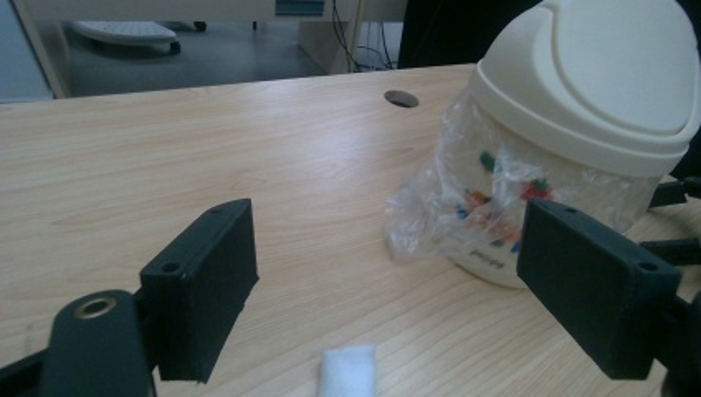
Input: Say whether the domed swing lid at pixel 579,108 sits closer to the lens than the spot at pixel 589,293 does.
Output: No.
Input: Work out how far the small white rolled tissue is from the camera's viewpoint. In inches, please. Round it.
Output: 8 inches.
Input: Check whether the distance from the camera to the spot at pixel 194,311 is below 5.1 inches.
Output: Yes.
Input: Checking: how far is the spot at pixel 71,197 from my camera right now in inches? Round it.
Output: 11 inches.
